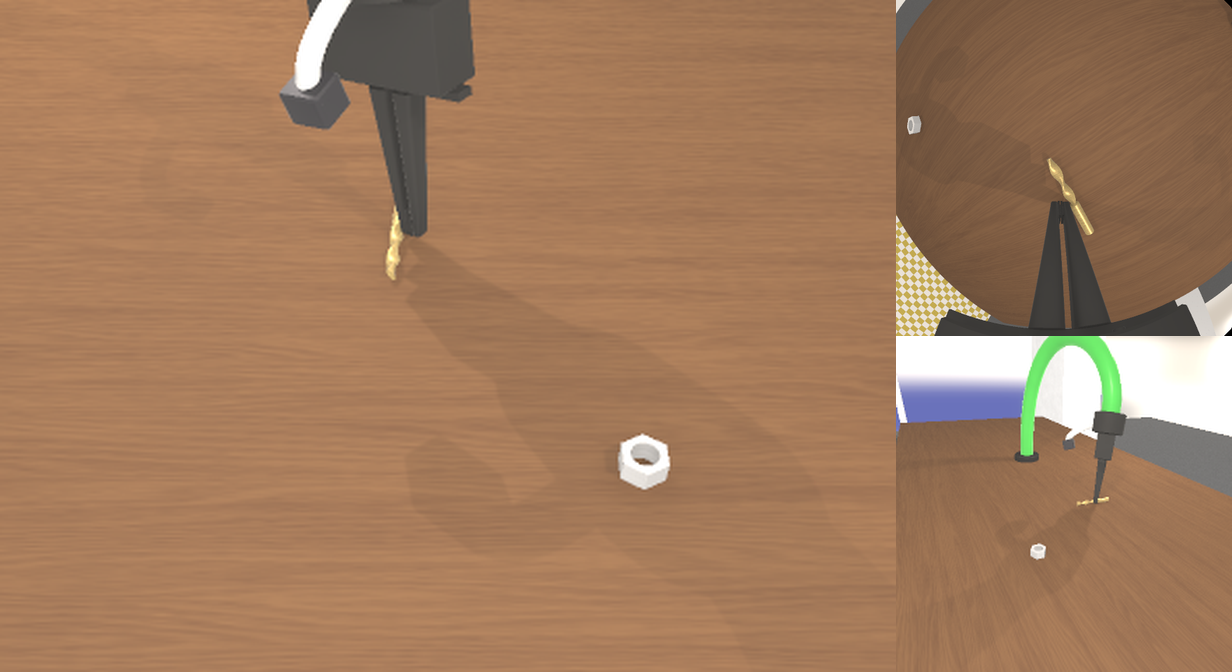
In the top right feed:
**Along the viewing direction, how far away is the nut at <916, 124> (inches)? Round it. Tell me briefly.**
The nut at <916, 124> sits 5 in from the camera.

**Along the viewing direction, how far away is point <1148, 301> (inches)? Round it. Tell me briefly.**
Point <1148, 301> sits 7 in from the camera.

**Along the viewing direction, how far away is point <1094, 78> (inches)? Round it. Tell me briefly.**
Point <1094, 78> sits 4 in from the camera.

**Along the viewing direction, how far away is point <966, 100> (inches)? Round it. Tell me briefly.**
Point <966, 100> sits 5 in from the camera.

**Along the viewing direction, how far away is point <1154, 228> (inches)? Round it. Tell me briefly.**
Point <1154, 228> sits 6 in from the camera.

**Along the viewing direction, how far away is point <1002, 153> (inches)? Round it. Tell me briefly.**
Point <1002, 153> sits 6 in from the camera.

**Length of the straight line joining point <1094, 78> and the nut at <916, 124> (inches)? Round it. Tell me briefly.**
The 3D distance between point <1094, 78> and the nut at <916, 124> comes to 9 in.

